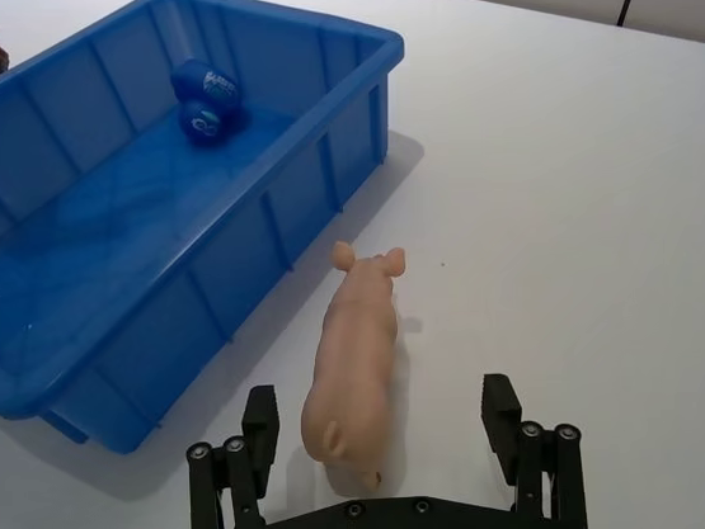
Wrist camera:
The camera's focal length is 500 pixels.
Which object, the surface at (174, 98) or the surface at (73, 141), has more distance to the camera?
The surface at (174, 98).
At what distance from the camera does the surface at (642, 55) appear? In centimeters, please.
36.6cm.
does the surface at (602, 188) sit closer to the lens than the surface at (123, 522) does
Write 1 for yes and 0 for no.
0
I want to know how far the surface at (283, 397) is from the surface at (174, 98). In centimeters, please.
24.3cm.
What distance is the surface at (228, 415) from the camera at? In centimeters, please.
21.0cm.
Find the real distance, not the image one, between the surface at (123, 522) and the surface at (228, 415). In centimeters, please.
5.3cm.
